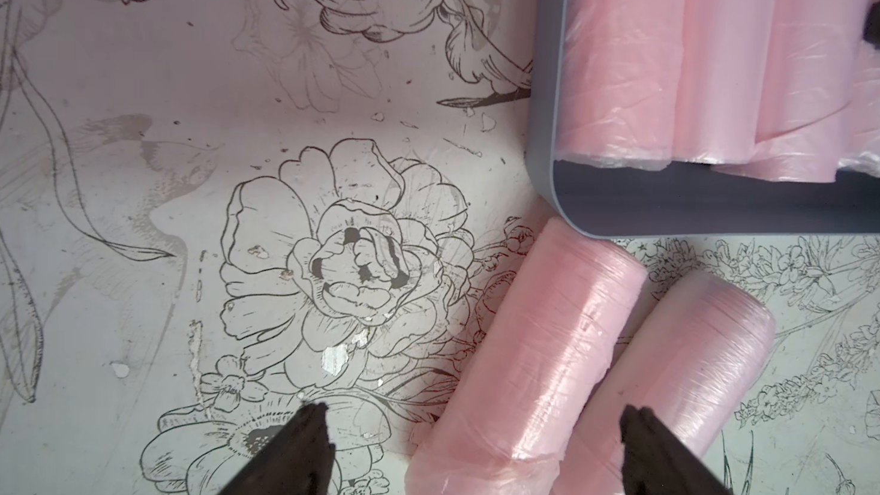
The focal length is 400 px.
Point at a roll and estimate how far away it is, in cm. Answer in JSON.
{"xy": [483, 465], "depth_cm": 15.6}
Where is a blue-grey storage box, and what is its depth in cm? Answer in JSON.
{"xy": [679, 200], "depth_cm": 20.8}
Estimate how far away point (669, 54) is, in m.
0.147
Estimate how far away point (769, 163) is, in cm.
17.3
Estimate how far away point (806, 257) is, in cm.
24.7
